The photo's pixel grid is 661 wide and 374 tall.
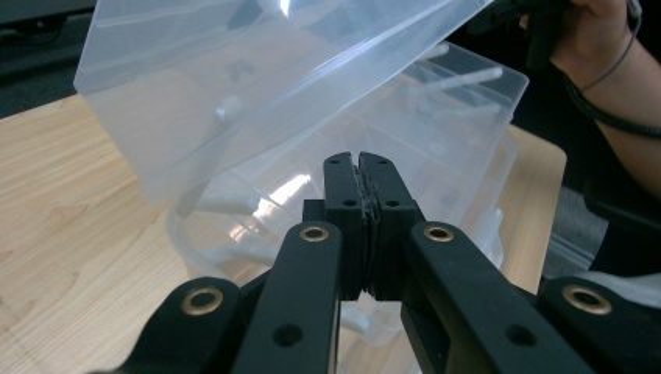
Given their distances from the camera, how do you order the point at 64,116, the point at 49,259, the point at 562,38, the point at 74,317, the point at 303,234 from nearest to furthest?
the point at 303,234
the point at 74,317
the point at 49,259
the point at 562,38
the point at 64,116

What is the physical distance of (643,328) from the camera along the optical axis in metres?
0.05

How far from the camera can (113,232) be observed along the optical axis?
12.58 inches

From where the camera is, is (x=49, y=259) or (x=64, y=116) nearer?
(x=49, y=259)

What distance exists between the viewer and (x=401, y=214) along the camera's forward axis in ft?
0.28

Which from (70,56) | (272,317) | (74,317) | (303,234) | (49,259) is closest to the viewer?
(272,317)

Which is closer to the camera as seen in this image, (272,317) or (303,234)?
(272,317)

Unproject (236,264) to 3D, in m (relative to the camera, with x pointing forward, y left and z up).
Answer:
(0.314, 0.088, -0.072)

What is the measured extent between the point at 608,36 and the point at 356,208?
0.40 meters

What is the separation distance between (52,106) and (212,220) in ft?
0.93

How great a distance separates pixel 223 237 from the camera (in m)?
0.33

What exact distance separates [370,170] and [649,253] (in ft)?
1.67

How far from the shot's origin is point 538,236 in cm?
41.2

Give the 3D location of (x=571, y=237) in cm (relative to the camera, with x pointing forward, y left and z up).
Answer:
(129.3, -92.8, -19.5)

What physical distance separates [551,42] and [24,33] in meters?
2.28

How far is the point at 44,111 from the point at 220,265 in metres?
0.32

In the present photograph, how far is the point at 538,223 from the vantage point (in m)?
0.43

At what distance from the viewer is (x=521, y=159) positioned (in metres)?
0.52

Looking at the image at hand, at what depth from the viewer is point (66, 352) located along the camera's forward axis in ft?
0.81

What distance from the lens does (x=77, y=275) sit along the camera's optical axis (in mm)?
287

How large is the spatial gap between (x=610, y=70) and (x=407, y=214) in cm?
42.2

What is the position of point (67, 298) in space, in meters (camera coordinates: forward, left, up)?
(0.273, 0.214, -0.091)

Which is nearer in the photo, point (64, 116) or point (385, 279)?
point (385, 279)
